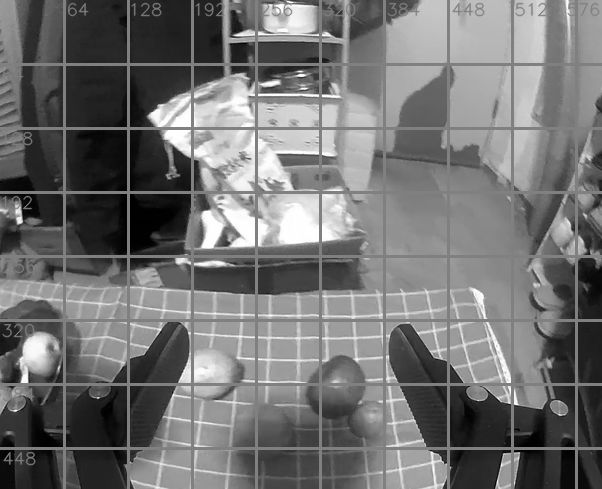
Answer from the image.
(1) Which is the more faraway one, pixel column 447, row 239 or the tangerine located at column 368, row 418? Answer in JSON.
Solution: {"value": "pixel column 447, row 239"}
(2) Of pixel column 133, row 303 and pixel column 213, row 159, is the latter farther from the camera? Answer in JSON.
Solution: {"value": true}
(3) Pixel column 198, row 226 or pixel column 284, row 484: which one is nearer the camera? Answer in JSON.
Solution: {"value": "pixel column 284, row 484"}
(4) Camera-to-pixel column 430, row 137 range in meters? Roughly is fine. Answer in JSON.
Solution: {"value_m": 1.57}
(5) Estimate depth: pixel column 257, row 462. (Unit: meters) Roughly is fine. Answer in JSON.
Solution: {"value_m": 0.30}
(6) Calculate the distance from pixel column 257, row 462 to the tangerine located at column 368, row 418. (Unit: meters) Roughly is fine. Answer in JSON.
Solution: {"value_m": 0.14}
